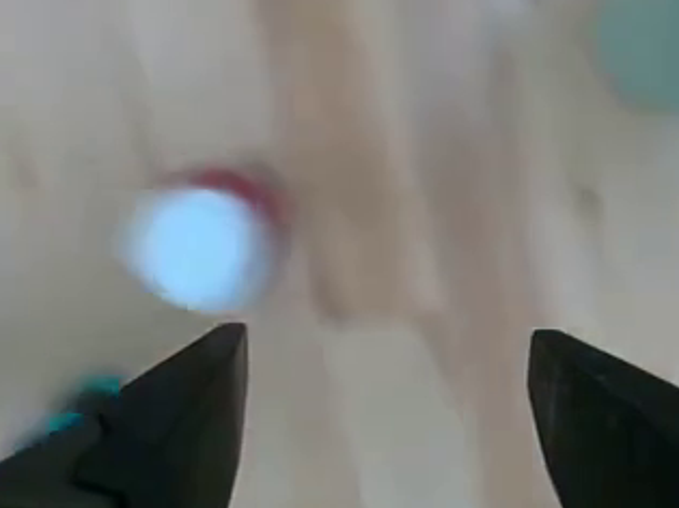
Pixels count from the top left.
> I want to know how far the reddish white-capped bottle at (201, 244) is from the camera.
15.0 centimetres
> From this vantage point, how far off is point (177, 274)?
15.1 centimetres
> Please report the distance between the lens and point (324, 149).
24.5 centimetres
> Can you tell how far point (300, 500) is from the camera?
26.8 centimetres
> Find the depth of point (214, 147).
24.4 centimetres
